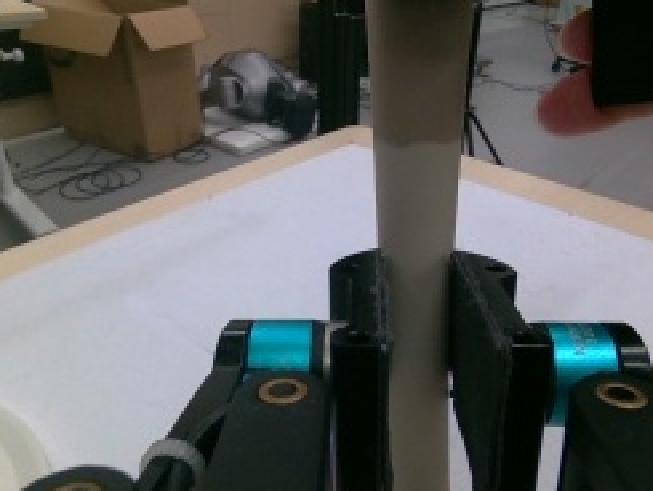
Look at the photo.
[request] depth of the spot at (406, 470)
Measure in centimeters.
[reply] 11.4
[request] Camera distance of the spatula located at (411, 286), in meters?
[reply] 0.096
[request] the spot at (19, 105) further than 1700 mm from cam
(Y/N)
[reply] Y.
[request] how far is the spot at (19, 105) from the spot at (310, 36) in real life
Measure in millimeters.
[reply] 1508
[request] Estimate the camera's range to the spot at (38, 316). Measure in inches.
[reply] 14.7
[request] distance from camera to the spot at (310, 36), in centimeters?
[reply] 322.8
